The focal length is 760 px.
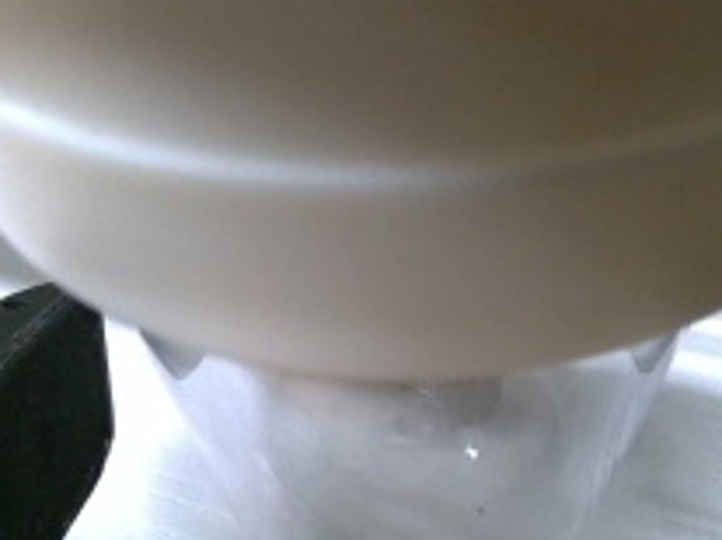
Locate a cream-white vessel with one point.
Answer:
[409,137]

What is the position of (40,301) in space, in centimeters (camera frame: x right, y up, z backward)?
(-3.7, -0.4, -8.7)

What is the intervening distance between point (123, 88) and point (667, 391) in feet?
0.42

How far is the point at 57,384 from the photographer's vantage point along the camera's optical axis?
0.08m

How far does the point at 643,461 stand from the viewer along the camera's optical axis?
0.14m

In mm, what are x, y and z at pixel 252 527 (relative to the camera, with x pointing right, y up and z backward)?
(-19, -45, -132)

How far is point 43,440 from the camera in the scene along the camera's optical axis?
7.8 centimetres

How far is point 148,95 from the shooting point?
0.04 metres

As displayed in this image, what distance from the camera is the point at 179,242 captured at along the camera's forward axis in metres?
0.05

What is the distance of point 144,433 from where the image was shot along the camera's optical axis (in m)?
0.15

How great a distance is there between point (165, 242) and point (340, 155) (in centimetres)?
1.2

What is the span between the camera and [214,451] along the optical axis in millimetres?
140

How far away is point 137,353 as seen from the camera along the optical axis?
15.8cm
